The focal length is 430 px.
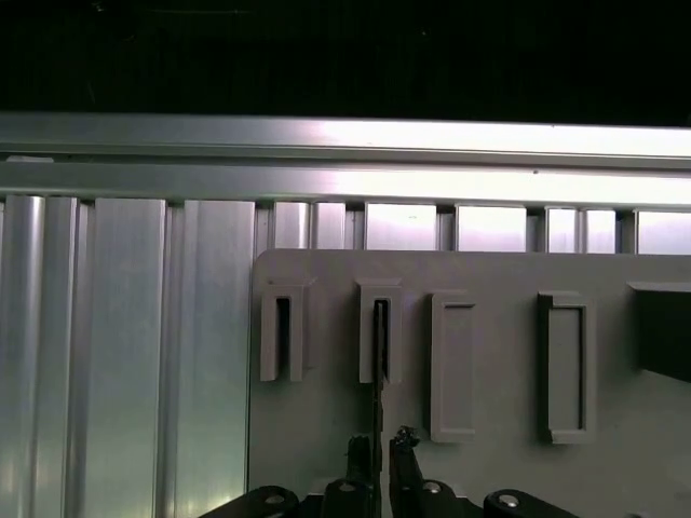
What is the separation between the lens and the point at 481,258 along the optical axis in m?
0.18

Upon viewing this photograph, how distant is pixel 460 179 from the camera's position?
18.7 cm

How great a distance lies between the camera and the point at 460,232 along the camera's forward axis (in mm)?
186

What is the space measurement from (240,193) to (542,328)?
0.14m

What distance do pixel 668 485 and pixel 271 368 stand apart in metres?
0.17

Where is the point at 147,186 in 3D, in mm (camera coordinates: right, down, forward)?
(-85, -34, 185)

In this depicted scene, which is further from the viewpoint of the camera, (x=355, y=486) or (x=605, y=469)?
(x=605, y=469)

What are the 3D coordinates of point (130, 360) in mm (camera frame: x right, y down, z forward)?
(-93, 42, 184)

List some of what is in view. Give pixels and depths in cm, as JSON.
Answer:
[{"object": "fixture", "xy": [497, 475], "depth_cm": 17.9}]

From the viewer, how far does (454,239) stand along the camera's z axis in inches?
7.37

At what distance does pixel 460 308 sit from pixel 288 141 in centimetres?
10.0

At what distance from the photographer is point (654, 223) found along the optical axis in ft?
0.61

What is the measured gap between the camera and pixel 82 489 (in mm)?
184

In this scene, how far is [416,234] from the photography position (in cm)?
18.5

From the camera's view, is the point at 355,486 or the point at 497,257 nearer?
the point at 355,486

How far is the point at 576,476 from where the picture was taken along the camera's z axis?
0.586ft

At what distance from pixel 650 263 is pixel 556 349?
2.32 inches

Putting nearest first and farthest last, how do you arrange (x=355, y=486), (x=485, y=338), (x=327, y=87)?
(x=355, y=486), (x=485, y=338), (x=327, y=87)
